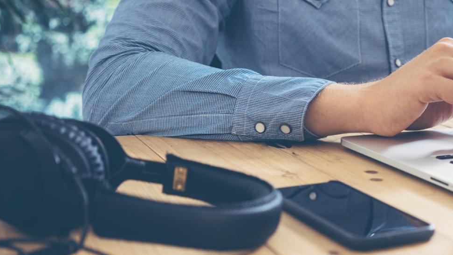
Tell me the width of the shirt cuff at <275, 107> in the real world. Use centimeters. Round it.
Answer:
8
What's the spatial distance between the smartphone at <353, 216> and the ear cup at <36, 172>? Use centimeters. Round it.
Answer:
22
